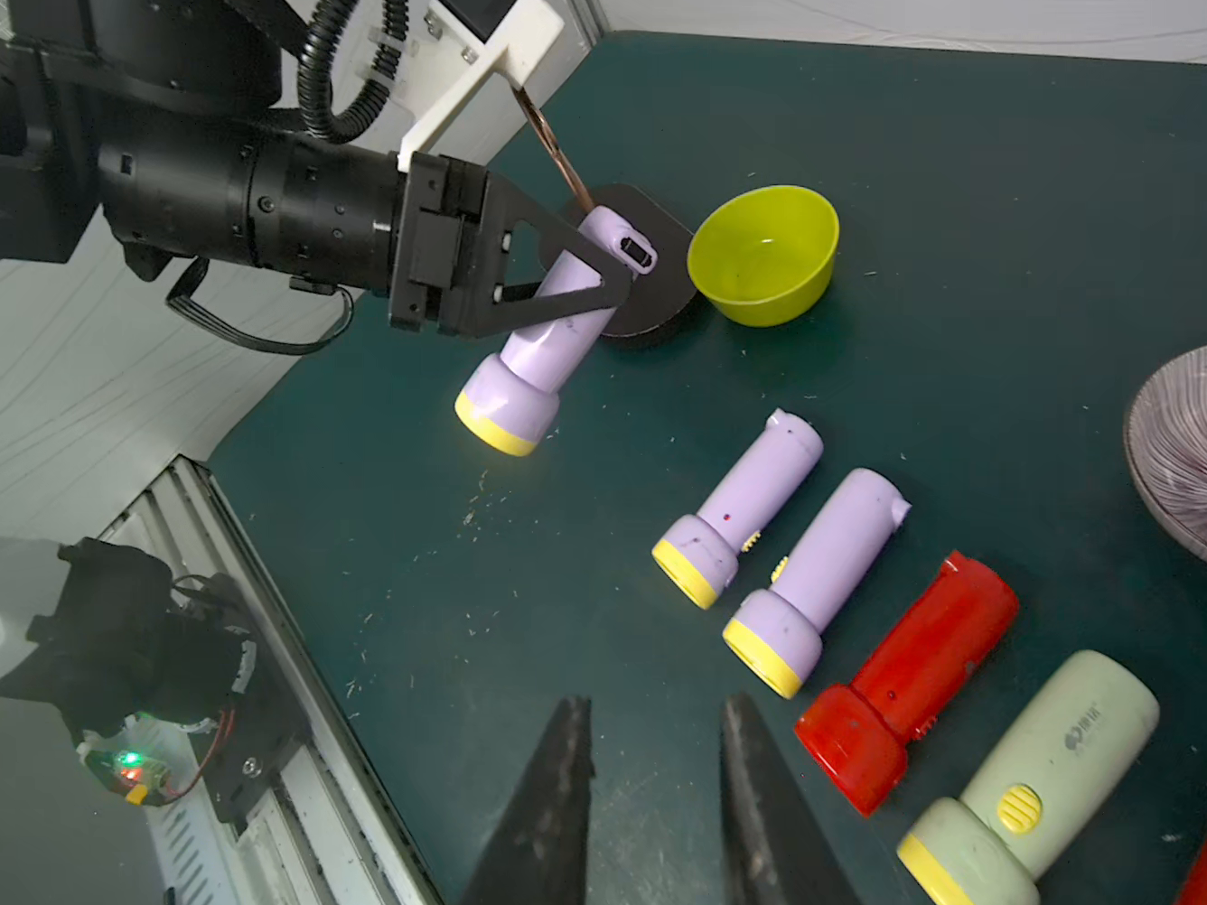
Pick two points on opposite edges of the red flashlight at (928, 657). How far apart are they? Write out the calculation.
Physical size ≈ 12.1 cm
Opposite edges: (828, 774), (997, 577)
Size in the image = √((997 − 828)² + (774 − 577)²) = 260 px
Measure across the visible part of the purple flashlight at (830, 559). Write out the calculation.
Physical size ≈ 12.3 cm
Opposite edges: (753, 670), (886, 481)
Size in the image = √((886 − 753)² + (670 − 481)²) = 231 px
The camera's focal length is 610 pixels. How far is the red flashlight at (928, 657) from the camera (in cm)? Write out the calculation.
Distance = focal length × physical size / size in the image = 610 × 12.1 / 260 = 28.4 cm
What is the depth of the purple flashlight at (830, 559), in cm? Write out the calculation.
Distance = focal length × physical size / size in the image = 610 × 12.3 / 231 = 32.5 cm
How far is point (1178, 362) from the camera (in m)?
0.297
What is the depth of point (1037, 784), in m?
0.247
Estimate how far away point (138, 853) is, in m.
0.419
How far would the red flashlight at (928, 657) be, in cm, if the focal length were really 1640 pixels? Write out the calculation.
Distance = focal length × physical size / size in the image = 1640 × 12.1 / 260 = 76.3 cm
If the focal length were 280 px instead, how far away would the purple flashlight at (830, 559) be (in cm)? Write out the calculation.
Distance = focal length × physical size / size in the image = 280 × 12.3 / 231 = 14.9 cm
